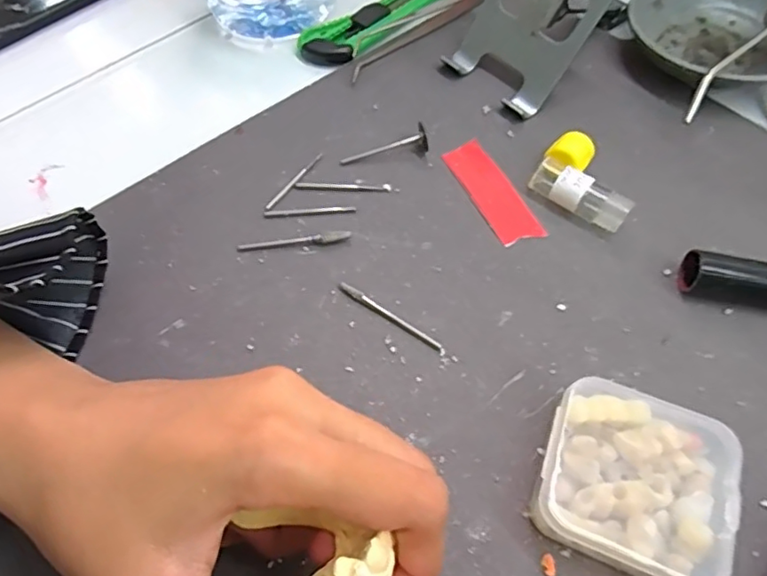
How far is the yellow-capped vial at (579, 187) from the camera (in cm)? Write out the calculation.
Opposite edges: (543, 154), (633, 206)
Actual span ≈ 4.8 cm
Span in pixels = √((633 − 543)² + (206 − 154)²) = 104 px
Focal length ≈ 570 px
Depth = focal length × actual span / span in pixels = 570 × 4.8 / 104 = 26.3 cm
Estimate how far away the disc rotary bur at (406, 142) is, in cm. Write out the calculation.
Opposite edges: (341, 165), (424, 126)
Actual span ≈ 4.6 cm
Span in pixels = √((424 − 341)² + (165 − 126)²) = 92 px
Depth = focal length × actual span / span in pixels = 570 × 4.6 / 92 = 28.5 cm
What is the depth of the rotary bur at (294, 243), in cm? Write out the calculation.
Opposite edges: (237, 251), (351, 236)
Actual span ≈ 5.3 cm
Span in pixels = √((351 − 237)² + (251 − 236)²) = 115 px
Depth = focal length × actual span / span in pixels = 570 × 5.3 / 115 = 26.3 cm
